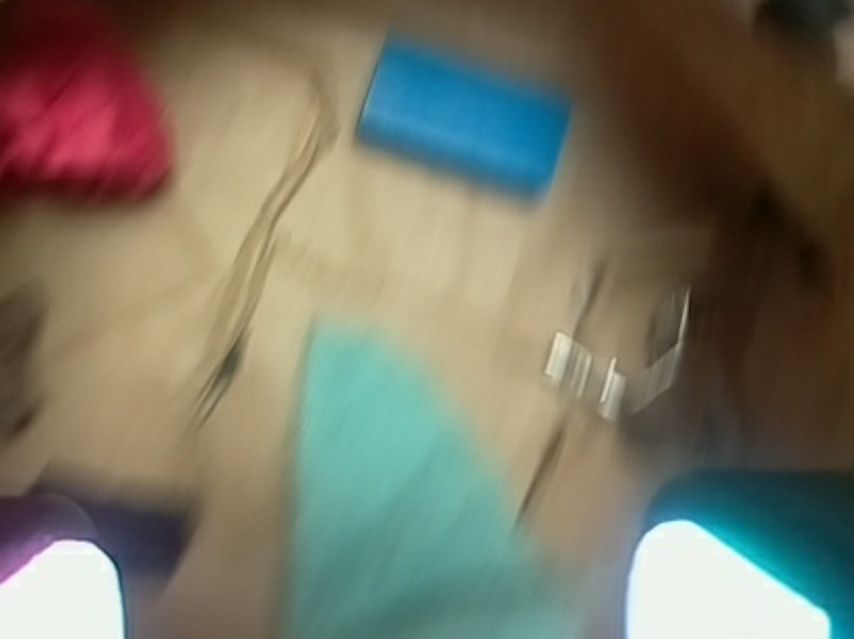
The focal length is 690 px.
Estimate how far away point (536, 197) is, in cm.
23.1
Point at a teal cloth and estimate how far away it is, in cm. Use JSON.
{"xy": [416, 577], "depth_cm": 21.0}
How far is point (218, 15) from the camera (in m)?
0.223
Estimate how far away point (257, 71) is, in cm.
22.4
